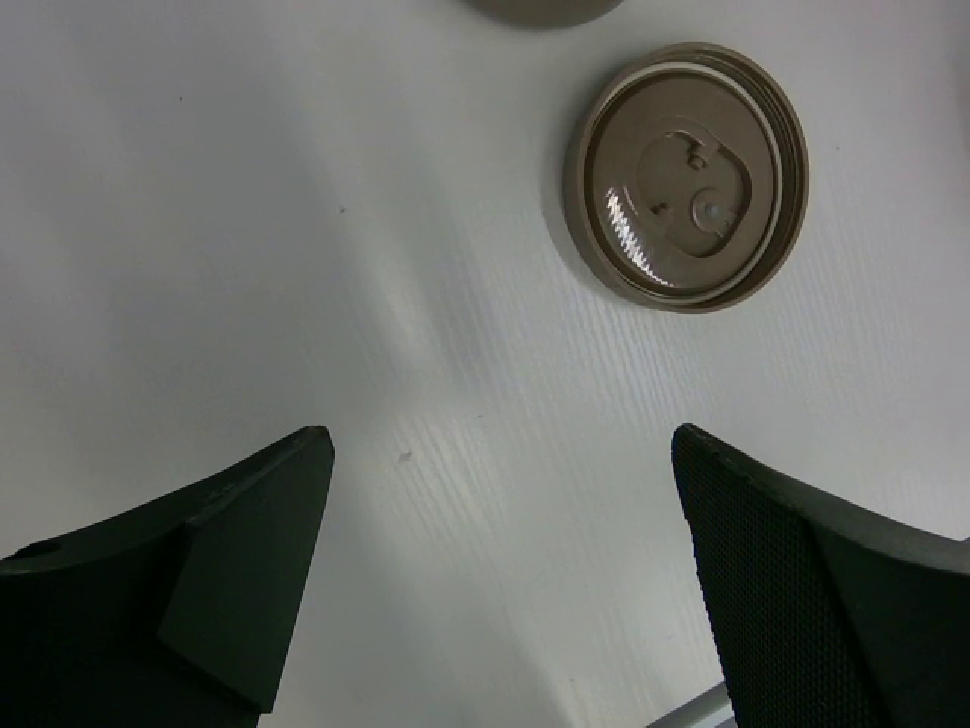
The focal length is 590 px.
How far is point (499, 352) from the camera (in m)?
0.263
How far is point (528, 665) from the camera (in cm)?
28.7
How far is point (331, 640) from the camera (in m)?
0.259
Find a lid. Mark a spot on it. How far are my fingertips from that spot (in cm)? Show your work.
Where the fingertips would meet: at (496, 441), depth: about 14.9 cm
Lid: at (688, 166), depth: about 27.0 cm
Forward = object depth - fingertip depth = 27.0 - 14.9 = 12.1 cm
Right of the fingertips: about 8.9 cm
Down from the fingertips: about -11.0 cm
Total distance = sqrt(forward^2 + right^2 + down^2) = sqrt(12.1^2 + 8.9^2 + (-11.0)^2) = 18.6 cm
